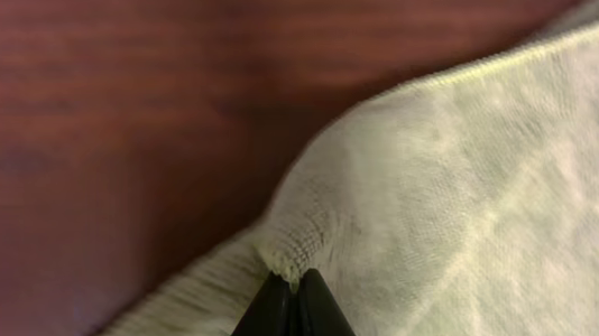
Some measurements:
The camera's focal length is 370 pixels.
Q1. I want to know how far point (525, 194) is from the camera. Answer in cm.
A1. 16.8 cm

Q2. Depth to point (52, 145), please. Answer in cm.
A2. 13.2 cm

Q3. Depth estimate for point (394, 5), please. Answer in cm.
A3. 17.7 cm

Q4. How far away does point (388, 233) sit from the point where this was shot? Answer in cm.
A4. 15.0 cm

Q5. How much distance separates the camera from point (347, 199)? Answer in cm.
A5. 14.9 cm

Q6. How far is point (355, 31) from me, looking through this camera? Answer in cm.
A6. 16.9 cm

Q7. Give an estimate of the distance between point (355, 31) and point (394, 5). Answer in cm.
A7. 2.7 cm

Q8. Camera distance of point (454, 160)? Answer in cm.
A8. 16.2 cm

